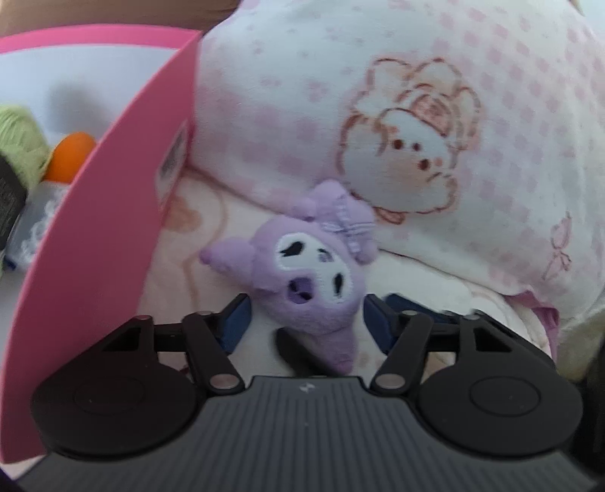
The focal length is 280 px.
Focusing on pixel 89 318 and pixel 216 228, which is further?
pixel 216 228

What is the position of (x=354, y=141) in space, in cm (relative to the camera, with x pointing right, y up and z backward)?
(3.3, 6.2, -17.9)

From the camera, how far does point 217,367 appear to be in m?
0.07

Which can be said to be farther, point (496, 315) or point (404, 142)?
point (496, 315)

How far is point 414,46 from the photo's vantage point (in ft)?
0.52

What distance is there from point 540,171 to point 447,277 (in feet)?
0.44

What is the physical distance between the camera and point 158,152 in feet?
0.43

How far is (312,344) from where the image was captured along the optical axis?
0.14 metres

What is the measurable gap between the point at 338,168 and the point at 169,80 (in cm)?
12.2

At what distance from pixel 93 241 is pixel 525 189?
0.961 ft

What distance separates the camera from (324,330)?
137 mm

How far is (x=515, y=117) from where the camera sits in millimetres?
169

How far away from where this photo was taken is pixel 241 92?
0.17m

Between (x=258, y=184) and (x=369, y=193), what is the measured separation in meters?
0.08

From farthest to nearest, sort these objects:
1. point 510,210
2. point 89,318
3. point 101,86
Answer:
point 510,210 → point 101,86 → point 89,318

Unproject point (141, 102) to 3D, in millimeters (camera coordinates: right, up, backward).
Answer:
(-68, 54, -92)

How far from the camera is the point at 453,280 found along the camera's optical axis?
8.99 inches

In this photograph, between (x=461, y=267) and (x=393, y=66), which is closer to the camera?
(x=393, y=66)

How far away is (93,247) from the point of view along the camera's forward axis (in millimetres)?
84

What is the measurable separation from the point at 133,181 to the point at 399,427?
0.13 meters

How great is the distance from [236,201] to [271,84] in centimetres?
8.8

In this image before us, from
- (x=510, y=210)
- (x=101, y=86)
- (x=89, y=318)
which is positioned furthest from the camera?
(x=510, y=210)

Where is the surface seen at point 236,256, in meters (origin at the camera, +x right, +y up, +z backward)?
(-0.034, -0.010, -0.134)
